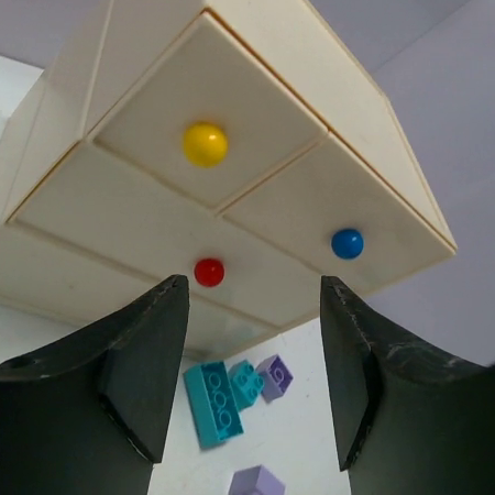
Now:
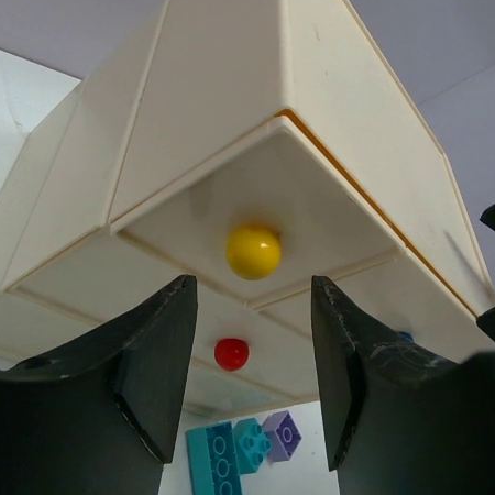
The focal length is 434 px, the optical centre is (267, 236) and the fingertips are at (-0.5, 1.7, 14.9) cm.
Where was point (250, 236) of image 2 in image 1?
[200, 130]
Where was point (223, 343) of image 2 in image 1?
[201, 264]
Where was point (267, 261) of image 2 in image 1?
[217, 150]
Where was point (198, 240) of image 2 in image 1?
[160, 144]
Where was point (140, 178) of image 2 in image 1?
[107, 97]
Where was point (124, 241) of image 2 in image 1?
[100, 149]
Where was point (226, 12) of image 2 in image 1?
out of view
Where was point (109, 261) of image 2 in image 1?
[90, 176]
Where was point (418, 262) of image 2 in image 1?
[342, 146]
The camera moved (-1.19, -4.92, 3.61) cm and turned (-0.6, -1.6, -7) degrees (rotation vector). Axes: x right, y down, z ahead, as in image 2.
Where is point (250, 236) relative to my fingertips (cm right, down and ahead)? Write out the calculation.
Same point in image 1: (200, 130)
Lens distortion: small
Corrected for the turn = (200, 130) rotated by (0.6, 1.6, 7) degrees = (226, 119)
Disparity in y = 119 - 236 = -117 px
Pixels from centre = 119 - 236 = -117 px
Depth = (focal length × move down - pixels from centre × move ahead) / disparity = (434 × (-4.92) - (-117) × 3.61) / (-117) = (-2135.28 - (-422.37)) / (-117) = -1712.91 / (-117) = 14.6 cm
Right of the camera = (x - centre x) × depth / focal length = (250 - 267) × 14.6 / 434 = -0.6 cm
Down from the camera = (y - centre y) × depth / focal length = (236 - 236) × 14.6 / 434 = 0.0 cm
From the fingertips = (right, down, depth) - fingertips = (-0.6, 0.0, 14.6) - (-0.5, 1.7, 14.9) = (-0.1, -1.7, -0.3) cm
Would the fingertips close on that exact spot? maybe
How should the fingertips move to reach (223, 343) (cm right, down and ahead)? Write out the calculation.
Same point in image 1: (201, 264)
Lens distortion: small
Corrected for the turn = (201, 264) rotated by (0.6, 1.6, 7) degrees = (211, 252)
Disparity in y = 252 - 343 = -91 px
Pixels from centre = 252 - 236 = 16 px
Depth = (focal length × move down - pixels from centre × move ahead) / disparity = (434 × (-4.92) - 16 × 3.61) / (-91) = (-2135.28 - 57.76) / (-91) = -2193.04 / (-91) = 24.1 cm
Right of the camera = (x - centre x) × depth / focal length = (223 - 267) × 24.1 / 434 = -2.4 cm
Down from the camera = (y - centre y) × depth / focal length = (343 - 236) × 24.1 / 434 = 5.9 cm
From the fingertips = (right, down, depth) - fingertips = (-2.4, 5.9, 24.1) - (-0.5, 1.7, 14.9) = (-1.9, 4.2, 9.2) cm
Would the fingertips close on that exact spot? no
